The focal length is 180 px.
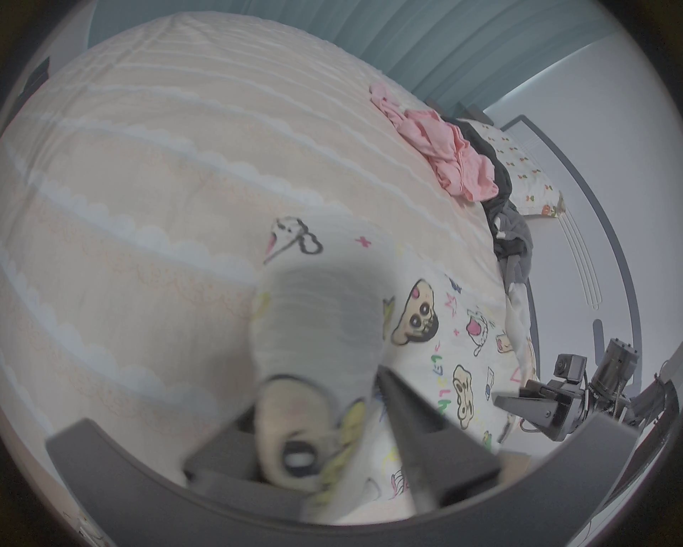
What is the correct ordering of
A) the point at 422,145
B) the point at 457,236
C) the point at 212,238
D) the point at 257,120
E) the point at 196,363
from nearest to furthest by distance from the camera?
1. the point at 196,363
2. the point at 212,238
3. the point at 257,120
4. the point at 457,236
5. the point at 422,145

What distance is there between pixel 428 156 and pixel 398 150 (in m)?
0.12

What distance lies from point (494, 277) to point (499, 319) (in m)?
0.10

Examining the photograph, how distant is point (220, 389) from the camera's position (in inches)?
2.98

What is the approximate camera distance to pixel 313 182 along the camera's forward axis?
0.15 metres

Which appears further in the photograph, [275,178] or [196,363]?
[275,178]

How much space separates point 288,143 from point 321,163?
0.04 metres

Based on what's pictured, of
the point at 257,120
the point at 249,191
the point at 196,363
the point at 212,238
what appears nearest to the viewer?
the point at 196,363

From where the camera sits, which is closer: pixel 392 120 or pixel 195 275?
pixel 195 275

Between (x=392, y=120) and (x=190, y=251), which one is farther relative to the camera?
(x=392, y=120)

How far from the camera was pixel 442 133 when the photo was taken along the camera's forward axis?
277 mm

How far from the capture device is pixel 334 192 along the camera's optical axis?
16.3cm

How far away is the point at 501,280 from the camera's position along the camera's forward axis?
358 mm

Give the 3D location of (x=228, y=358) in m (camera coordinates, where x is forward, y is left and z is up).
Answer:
(0.083, 0.059, -0.045)

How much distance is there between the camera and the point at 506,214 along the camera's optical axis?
41.1cm

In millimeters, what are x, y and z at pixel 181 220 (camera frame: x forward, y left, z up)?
(89, 98, 33)

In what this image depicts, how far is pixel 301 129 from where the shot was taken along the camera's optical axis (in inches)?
6.70

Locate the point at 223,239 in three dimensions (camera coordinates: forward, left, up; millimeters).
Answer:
(102, 72, 21)

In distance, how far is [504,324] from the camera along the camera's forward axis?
0.29 meters

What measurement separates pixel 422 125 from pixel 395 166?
16.6 centimetres

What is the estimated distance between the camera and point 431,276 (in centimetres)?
16.0

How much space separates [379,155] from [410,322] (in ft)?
0.74

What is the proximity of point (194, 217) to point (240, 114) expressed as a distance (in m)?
0.14
